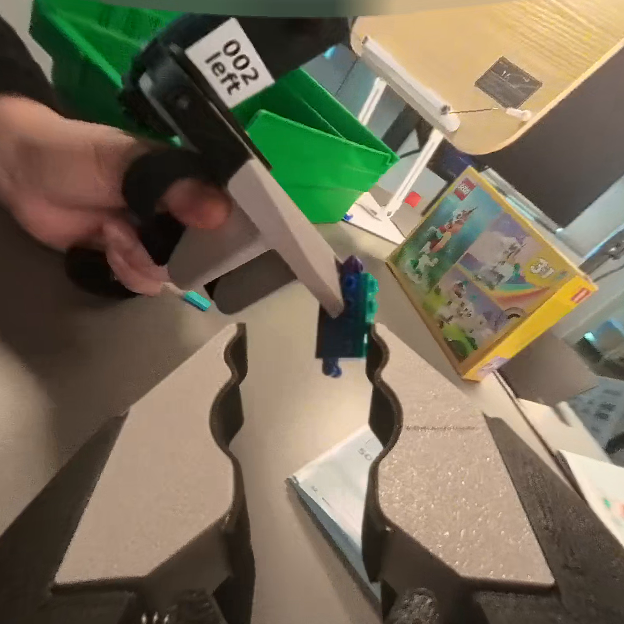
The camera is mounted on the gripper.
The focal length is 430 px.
The lego box at 490,275 — depth (meters)? A rough figure will do.
0.45
Depth check: is the spot at pixel 394,452 in front of the assembly at 342,331 from the camera's point of view? Yes or no?
Yes.
Find the distance between the spot at pixel 28,522 and the camera. Measure in meters. A rough figure will do.
0.07
Which one's further back, the spot at pixel 378,36 or the spot at pixel 227,52?
spot at pixel 378,36
Of the two, the spot at pixel 582,227 and the spot at pixel 259,205, which one is farther back?
spot at pixel 582,227
How far does the spot at pixel 616,408 lie from the point of view of this shot (meters)? A rough figure will do.
2.06
how far between the spot at pixel 616,408 and the lego box at 490,275
Measure in meters. A rough figure will do.
2.14
